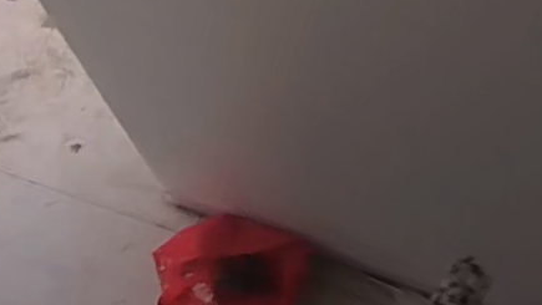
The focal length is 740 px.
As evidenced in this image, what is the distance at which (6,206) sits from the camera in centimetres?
162.7

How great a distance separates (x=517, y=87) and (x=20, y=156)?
44.17 inches

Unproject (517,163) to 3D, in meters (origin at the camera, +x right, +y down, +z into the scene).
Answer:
(0.343, 0.016, 1.026)

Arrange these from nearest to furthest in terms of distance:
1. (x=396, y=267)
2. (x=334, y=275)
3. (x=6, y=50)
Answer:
(x=396, y=267), (x=334, y=275), (x=6, y=50)

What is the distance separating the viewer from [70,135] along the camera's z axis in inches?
66.13

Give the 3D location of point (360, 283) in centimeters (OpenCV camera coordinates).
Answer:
(17.5, 25.5, 143.7)

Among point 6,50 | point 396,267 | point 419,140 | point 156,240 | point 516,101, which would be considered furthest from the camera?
point 6,50

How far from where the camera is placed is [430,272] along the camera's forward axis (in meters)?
1.237

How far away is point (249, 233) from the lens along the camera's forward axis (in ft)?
4.581

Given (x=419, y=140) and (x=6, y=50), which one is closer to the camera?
(x=419, y=140)

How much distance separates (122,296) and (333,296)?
44.7 cm

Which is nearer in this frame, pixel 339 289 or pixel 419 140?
pixel 419 140

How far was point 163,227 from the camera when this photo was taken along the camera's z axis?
159.7 cm

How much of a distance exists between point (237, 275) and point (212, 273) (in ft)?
0.160

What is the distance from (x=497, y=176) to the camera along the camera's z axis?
105.3cm

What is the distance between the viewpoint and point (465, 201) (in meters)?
1.107

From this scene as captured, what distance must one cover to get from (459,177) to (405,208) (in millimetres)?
132

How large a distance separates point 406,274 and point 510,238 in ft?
0.856

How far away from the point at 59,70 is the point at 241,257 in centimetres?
66.4

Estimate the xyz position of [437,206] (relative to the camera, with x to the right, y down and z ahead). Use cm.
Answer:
(26.2, 8.4, 115.7)

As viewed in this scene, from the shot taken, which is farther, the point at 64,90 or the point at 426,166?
the point at 64,90

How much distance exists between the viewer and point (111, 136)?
1.652 metres

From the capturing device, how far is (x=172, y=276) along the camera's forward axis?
57.23 inches
